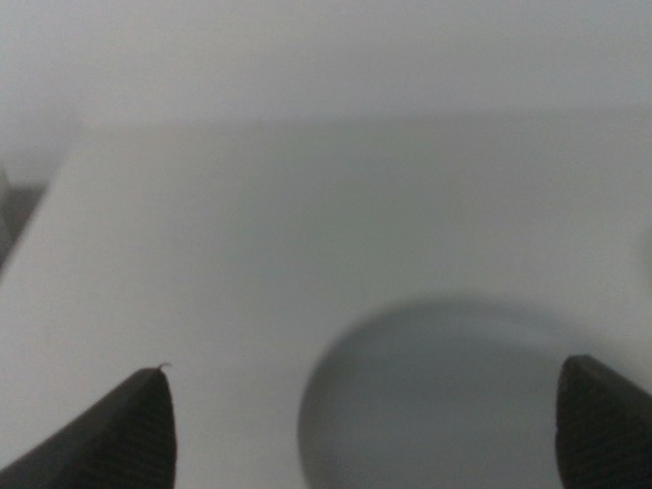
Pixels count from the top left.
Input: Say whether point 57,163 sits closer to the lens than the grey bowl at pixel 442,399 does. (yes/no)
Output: No
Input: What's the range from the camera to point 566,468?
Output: 11.2cm
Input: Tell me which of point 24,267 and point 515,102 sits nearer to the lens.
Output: Point 24,267
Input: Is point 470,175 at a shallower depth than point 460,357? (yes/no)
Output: No
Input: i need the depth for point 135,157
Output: 57.5cm
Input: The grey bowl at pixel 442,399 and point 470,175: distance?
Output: 24.7cm
